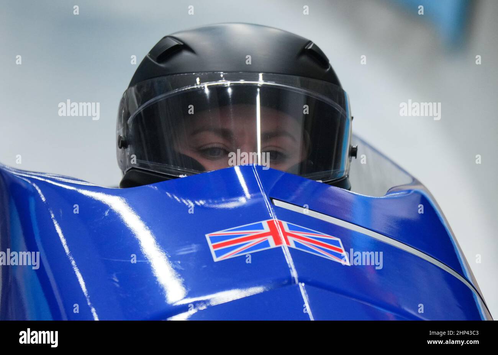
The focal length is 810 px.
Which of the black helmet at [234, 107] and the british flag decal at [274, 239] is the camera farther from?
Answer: black helmet
